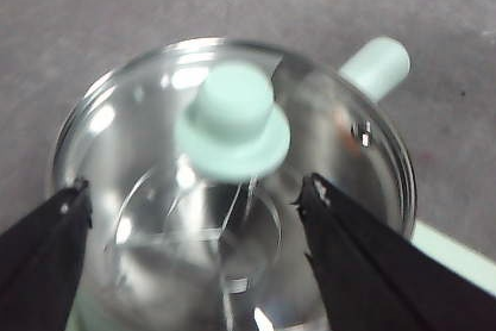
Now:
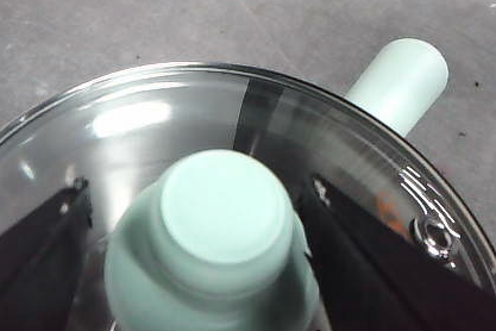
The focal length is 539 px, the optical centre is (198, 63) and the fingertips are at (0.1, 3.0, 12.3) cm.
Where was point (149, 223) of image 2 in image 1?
[198, 100]
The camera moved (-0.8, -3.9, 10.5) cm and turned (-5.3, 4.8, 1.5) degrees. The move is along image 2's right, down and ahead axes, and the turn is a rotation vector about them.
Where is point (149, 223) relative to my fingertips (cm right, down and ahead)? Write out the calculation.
Match in image 1: (198, 100)
Lens distortion: small
Without the rotation = (198, 100) rotated by (5.3, -4.8, -1.5) degrees = (153, 51)
Disparity in y = 51 - 223 = -172 px
Pixels from centre = 51 - 63 = -12 px
Depth = (focal length * move down - pixels from centre * move ahead) / disparity = (539 * (-3.9) - (-12) * 10.5) / (-172) = (-2102.1 - (-126)) / (-172) = -1976.1 / (-172) = 11.5 cm
Right of the camera = (x - centre x) * depth / focal length = (149 - 198) * 11.5 / 539 = -1.0 cm
Down from the camera = (y - centre y) * depth / focal length = (223 - 63) * 11.5 / 539 = 3.4 cm
Offset = (right, down, depth) - fingertips = (-1.0, 3.4, 11.5) - (0.1, 3.0, 12.3) = (-1.1, 0.4, -0.8) cm
Would the fingertips close on that exact spot? yes
